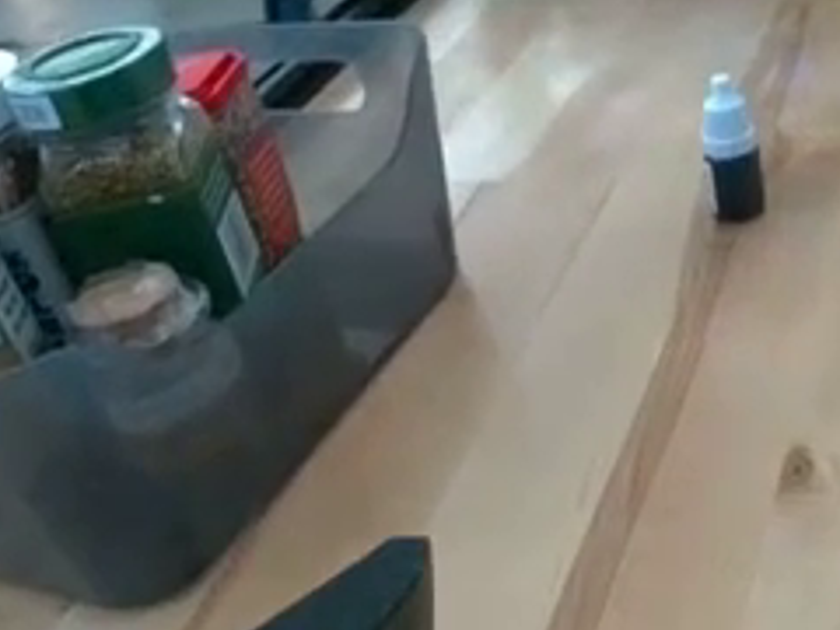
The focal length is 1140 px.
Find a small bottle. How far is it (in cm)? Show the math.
Pixel: (726, 124)
Edges: (719, 74), (743, 219)
Apparent size = √((743 − 719)² + (219 − 74)²) = 147 px
Actual size ≈ 4.9 cm
Distance = focal length × actual size / apparent size = 1140 × 4.9 / 147 = 38.0 cm
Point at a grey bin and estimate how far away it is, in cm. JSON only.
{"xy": [96, 467], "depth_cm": 26.3}
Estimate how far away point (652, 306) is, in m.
0.362
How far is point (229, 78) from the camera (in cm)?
36.1
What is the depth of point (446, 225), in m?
0.385
